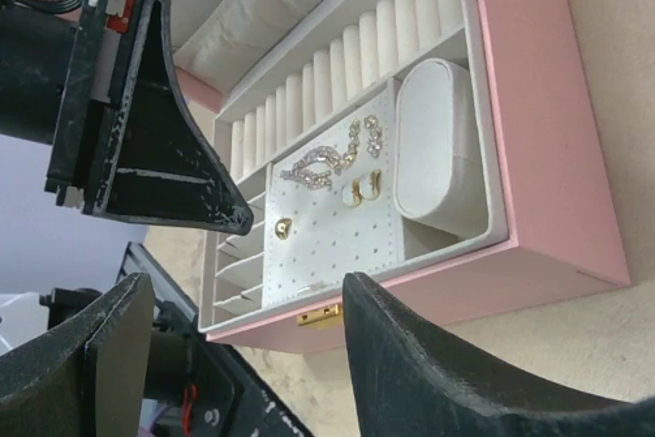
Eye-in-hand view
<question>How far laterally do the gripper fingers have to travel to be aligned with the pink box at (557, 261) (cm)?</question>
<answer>11.3 cm right</answer>
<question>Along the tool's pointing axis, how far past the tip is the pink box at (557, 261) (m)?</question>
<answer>0.036 m</answer>
